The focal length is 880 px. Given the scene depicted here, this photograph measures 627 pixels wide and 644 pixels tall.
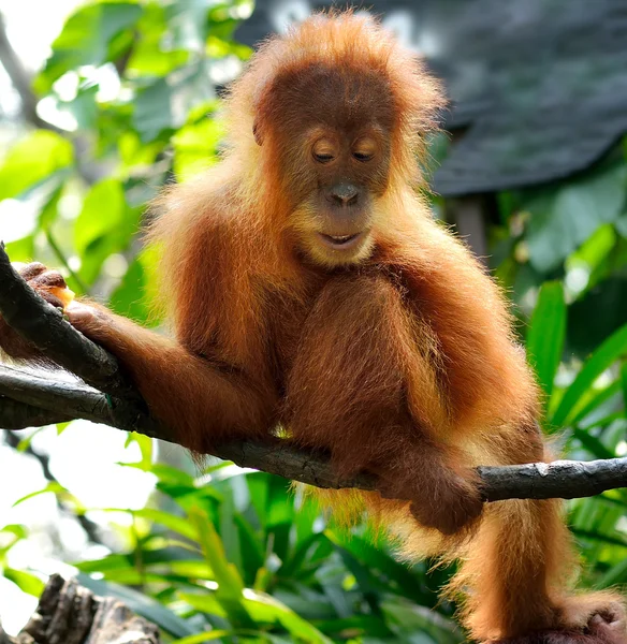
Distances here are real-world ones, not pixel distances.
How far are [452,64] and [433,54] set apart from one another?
0.16m

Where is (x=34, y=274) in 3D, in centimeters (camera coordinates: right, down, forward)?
(-82, -14, 262)

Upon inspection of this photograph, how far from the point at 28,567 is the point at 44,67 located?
3361mm

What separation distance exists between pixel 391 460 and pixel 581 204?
322 cm

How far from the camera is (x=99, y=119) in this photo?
21.1ft

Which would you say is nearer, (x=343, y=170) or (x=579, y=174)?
(x=343, y=170)

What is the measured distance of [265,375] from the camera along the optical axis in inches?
114

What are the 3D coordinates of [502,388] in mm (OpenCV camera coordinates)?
(649, 226, 3029)

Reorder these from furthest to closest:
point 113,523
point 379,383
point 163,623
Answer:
point 113,523
point 163,623
point 379,383

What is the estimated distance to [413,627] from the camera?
14.3 feet

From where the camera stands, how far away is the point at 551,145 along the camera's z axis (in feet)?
18.7

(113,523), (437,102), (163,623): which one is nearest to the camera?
(437,102)

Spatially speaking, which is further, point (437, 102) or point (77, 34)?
point (77, 34)

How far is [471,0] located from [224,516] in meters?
3.96

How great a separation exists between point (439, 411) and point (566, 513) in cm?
136

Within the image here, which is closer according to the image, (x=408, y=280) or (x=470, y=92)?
(x=408, y=280)

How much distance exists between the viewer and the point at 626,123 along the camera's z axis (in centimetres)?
562

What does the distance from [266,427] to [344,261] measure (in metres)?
0.61

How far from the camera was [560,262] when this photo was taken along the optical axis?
5340mm

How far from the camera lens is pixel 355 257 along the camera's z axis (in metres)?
2.86

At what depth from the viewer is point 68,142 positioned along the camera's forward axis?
20.2ft

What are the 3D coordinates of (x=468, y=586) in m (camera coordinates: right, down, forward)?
(0.63, 1.08, 3.60)

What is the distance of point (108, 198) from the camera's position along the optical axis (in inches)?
234
